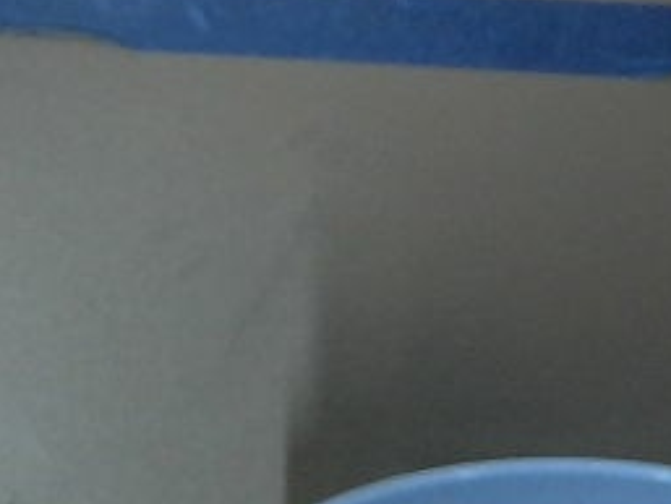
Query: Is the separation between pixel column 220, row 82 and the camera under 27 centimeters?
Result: yes
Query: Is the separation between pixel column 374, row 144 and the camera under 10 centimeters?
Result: no
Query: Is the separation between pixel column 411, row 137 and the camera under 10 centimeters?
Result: no
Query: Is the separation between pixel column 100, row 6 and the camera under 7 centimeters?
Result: no
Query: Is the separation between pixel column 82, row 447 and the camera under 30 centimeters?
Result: yes
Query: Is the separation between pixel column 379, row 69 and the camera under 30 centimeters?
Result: yes
